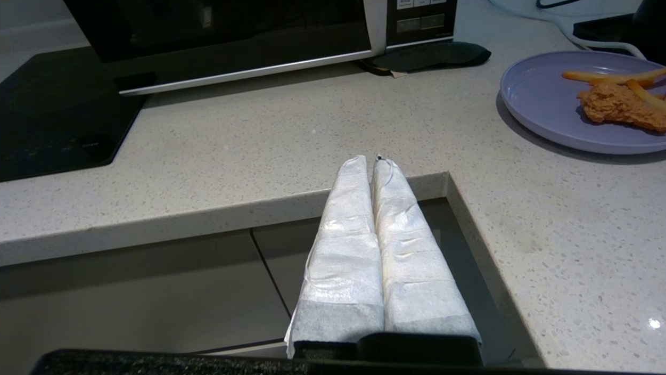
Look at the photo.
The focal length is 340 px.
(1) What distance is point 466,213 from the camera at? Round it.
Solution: 31 cm or so.
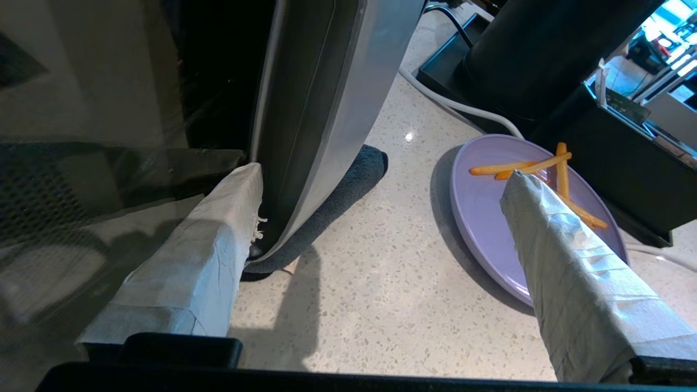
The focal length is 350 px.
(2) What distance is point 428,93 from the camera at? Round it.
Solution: 41 cm or so.
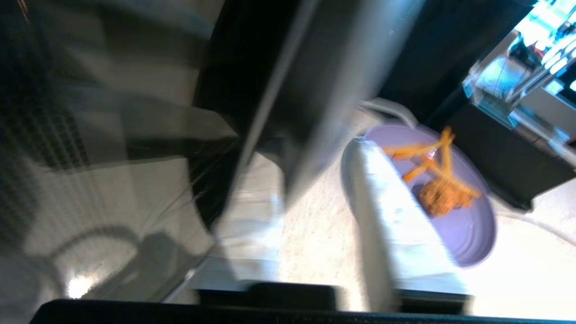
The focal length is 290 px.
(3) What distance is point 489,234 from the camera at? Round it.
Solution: 34 cm or so.
